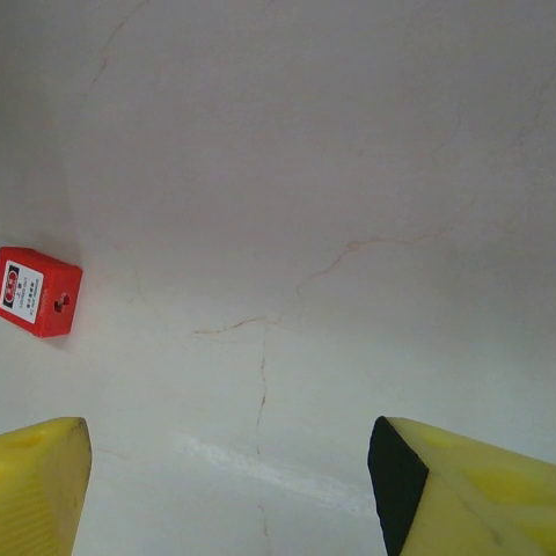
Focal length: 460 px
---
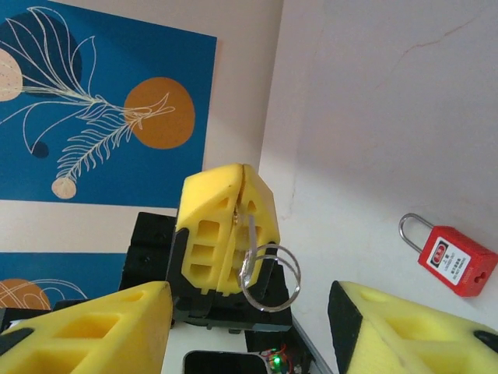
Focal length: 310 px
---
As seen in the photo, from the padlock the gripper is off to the left.
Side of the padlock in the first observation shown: left.
